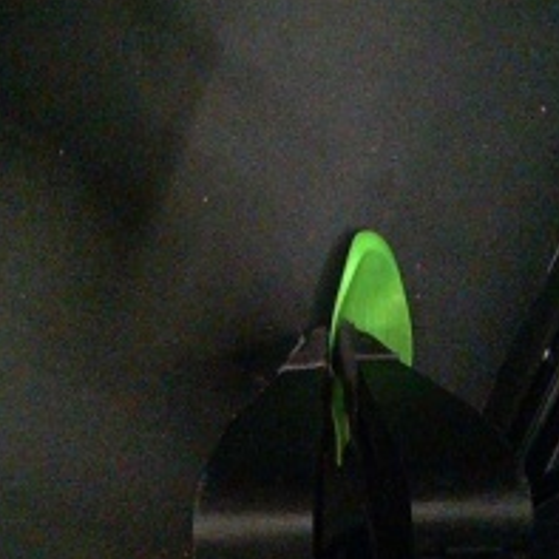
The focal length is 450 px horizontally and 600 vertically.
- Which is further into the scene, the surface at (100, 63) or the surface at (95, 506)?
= surface at (95, 506)
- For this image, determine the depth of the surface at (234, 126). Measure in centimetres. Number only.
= 13.1
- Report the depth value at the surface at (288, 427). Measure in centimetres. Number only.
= 8.8
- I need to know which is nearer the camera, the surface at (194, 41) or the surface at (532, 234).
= surface at (194, 41)
